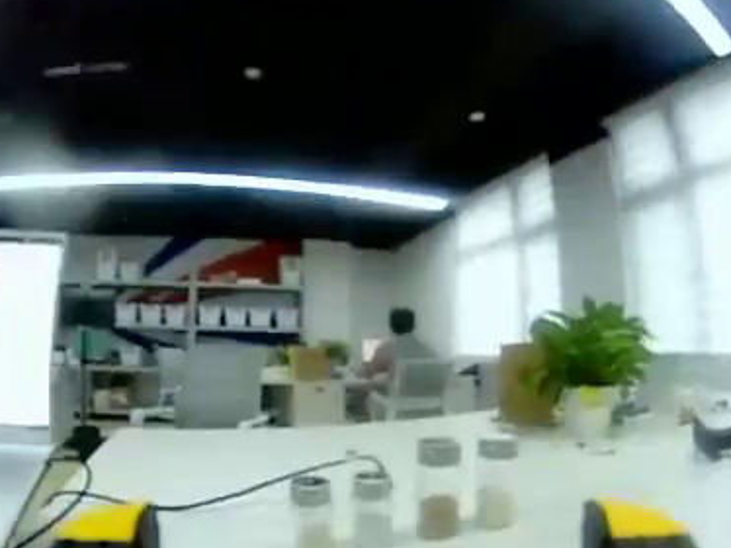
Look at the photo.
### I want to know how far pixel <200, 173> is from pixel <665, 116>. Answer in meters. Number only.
3.85

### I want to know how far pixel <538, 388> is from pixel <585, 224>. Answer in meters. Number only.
2.31

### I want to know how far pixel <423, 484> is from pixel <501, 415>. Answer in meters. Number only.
0.87

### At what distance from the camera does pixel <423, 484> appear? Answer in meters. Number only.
0.44

